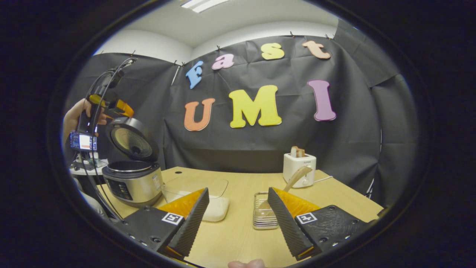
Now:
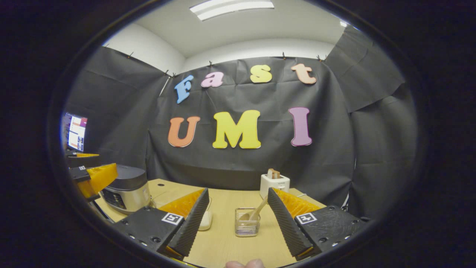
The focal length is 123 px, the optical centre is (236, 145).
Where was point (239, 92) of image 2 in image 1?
[253, 69]
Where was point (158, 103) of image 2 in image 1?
[171, 92]
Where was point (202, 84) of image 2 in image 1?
[213, 67]
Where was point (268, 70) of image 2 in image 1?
[279, 48]
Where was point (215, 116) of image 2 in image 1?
[230, 95]
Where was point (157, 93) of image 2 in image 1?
[169, 83]
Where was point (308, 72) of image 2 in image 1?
[321, 48]
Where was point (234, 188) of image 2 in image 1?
[256, 170]
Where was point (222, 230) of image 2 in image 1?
[239, 218]
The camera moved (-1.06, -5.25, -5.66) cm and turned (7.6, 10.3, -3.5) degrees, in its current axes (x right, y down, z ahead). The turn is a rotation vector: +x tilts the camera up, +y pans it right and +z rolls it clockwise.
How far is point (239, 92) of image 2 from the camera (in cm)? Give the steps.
In image 1: (253, 69)
Lens distortion: too large to triangulate
Depth ≈ 95.0 cm
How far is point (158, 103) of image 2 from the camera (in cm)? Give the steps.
In image 1: (171, 92)
Lens distortion: too large to triangulate
Depth ≈ 114.9 cm
